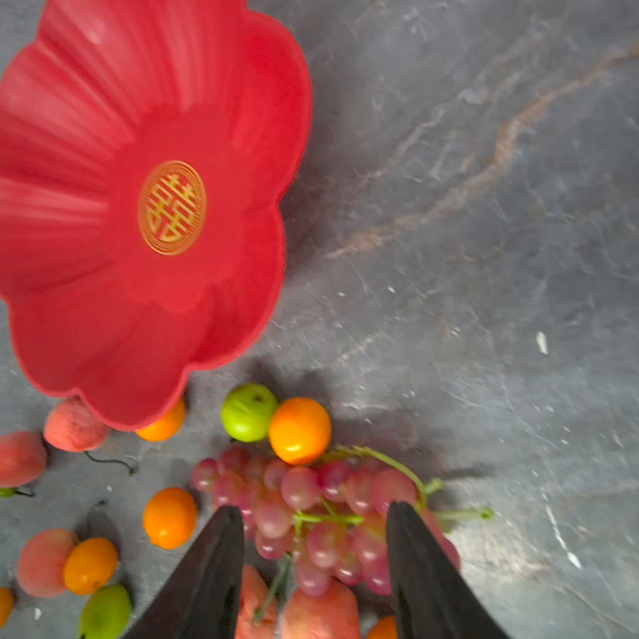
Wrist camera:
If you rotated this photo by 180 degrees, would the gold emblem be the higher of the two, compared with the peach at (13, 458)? no
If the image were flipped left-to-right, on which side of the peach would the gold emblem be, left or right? left
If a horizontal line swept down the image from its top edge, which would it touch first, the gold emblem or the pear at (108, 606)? the gold emblem
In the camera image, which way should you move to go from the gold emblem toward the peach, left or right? left
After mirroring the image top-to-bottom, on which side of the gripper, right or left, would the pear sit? left
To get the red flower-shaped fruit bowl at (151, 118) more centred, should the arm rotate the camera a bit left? yes
